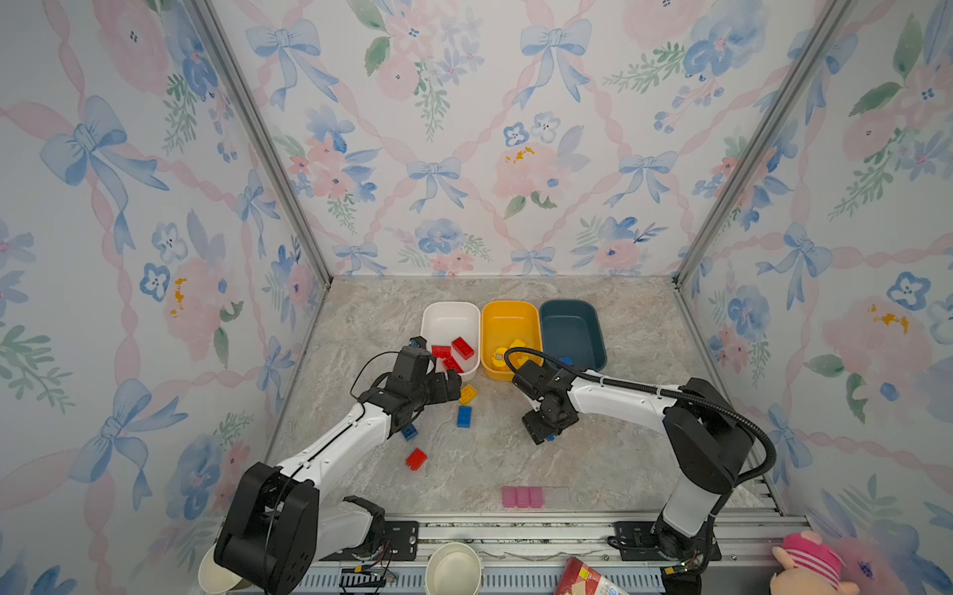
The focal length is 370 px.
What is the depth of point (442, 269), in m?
1.245
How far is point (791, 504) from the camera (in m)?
0.824
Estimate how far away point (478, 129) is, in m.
0.905
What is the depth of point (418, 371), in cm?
68.7
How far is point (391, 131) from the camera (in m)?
0.904
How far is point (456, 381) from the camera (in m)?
0.800
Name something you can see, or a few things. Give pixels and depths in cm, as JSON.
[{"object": "aluminium front rail", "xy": [504, 541], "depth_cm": 76.9}, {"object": "red small brick", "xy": [417, 458], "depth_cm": 86.3}, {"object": "pink plush toy", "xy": [811, 564], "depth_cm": 67.4}, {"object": "white paper cup", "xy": [452, 564], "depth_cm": 74.6}, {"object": "pink block strip", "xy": [512, 497], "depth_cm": 80.5}]
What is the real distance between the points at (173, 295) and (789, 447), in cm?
127.3
